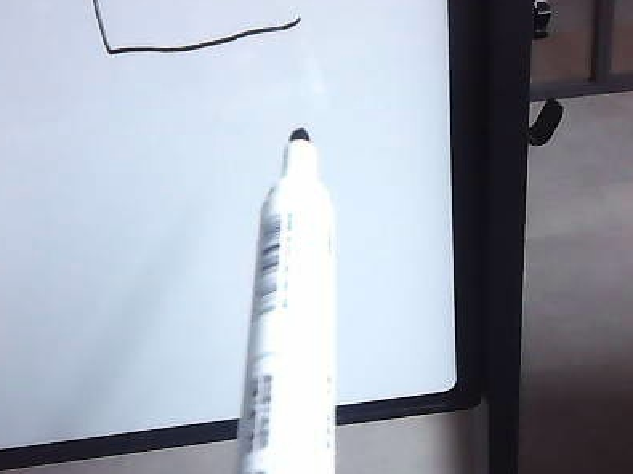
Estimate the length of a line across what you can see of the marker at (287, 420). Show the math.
Actual span ~ 1.4 cm
Opposite edges: (242, 417), (333, 425)
Span in the image = sqrt((333 - 242)**2 + (425 - 417)**2) = 91 px
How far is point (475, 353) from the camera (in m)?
0.462
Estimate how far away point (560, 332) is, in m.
1.779
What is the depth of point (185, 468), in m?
1.506
